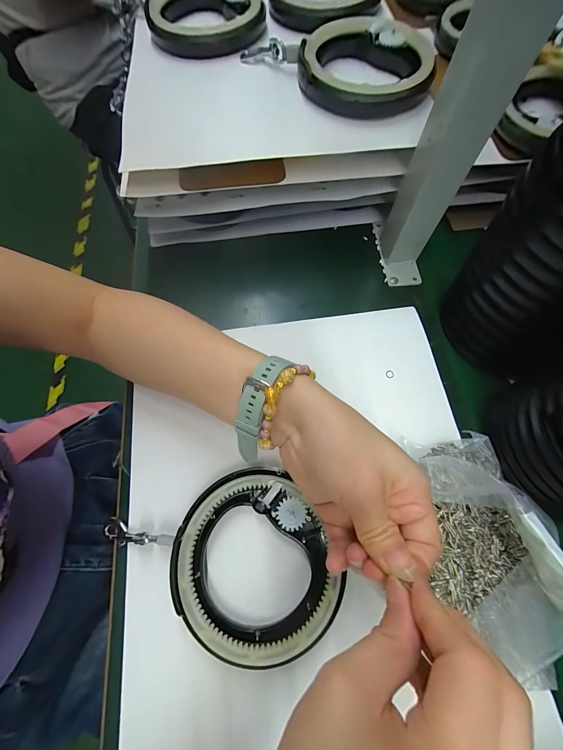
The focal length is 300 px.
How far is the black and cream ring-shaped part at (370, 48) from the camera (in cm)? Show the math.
Edges: (297, 68), (435, 68)
Physical span ≈ 13.5 cm
Span in the image = 435 - 297 = 138 px
Depth = focal length * physical span / span in the image = 300 * 13.5 / 138 = 29.3 cm
